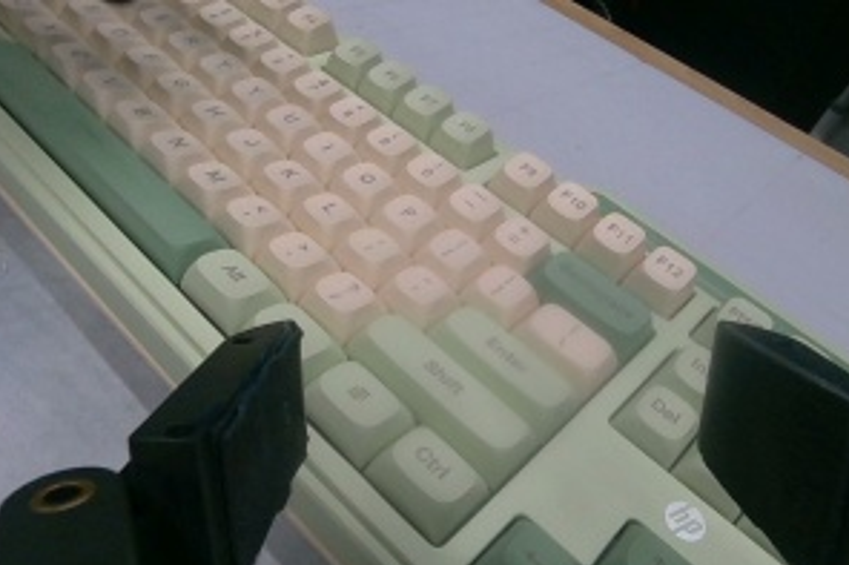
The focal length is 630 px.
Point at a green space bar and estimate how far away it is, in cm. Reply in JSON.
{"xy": [162, 222], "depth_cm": 16.3}
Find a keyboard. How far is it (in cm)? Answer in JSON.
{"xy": [256, 179], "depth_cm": 18.7}
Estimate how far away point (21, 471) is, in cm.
14.0
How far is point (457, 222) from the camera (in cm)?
19.2
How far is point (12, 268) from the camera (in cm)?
17.7
